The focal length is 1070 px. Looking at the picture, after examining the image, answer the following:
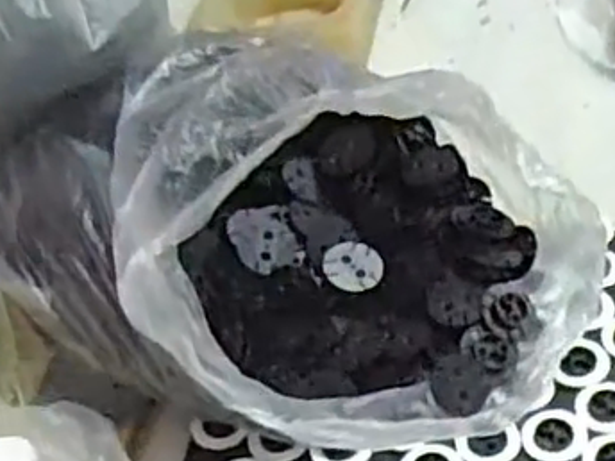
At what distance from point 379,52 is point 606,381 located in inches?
12.14

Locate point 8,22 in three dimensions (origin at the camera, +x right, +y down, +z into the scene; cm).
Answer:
(-12.7, -8.8, 47.9)

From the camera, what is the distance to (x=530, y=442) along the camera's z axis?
1.479 ft

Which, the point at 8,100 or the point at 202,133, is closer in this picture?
the point at 202,133

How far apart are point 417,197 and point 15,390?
209mm

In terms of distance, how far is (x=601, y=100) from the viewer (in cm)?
63.1

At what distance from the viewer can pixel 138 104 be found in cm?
49.3

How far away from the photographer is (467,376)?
472 millimetres

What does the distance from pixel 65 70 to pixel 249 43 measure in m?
0.090

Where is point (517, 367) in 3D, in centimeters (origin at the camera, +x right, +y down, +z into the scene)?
(9.5, 6.2, 47.6)

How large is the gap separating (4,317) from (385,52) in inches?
12.53

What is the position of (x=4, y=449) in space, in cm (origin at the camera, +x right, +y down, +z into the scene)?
(-12.4, 9.0, 44.6)

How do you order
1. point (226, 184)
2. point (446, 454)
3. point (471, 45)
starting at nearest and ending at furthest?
point (226, 184), point (446, 454), point (471, 45)

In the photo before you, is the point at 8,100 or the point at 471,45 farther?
the point at 471,45

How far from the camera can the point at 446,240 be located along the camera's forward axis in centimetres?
51.7

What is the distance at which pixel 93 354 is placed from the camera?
477mm

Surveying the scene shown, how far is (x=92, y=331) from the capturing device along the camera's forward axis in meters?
0.474

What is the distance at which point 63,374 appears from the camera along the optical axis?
48.3 cm

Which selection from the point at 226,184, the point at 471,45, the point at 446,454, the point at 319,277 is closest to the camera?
the point at 226,184

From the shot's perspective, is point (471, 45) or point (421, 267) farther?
point (471, 45)

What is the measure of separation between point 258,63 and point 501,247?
0.144 meters

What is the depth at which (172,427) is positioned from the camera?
0.488 metres

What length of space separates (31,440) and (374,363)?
14.8 centimetres
